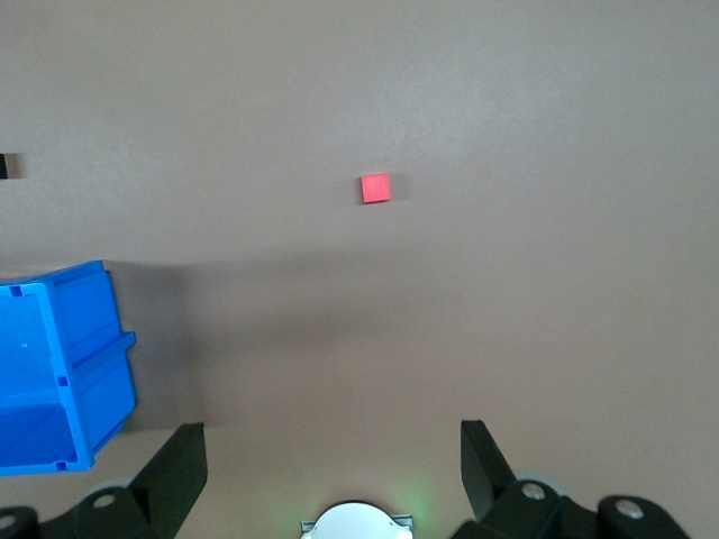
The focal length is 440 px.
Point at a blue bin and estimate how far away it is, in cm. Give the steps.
Position in the image: (65, 381)
Opposite edges: (67, 268), (67, 469)
Apparent size = 469 - 268 = 201 px
Actual size ~ 25.4 cm
Distance from the camera = focal length * actual size / apparent size = 440 * 25.4 / 201 = 55.6 cm
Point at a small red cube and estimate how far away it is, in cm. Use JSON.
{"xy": [375, 184], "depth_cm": 57.0}
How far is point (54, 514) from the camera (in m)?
0.742
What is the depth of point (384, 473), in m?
0.698
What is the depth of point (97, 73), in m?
0.585
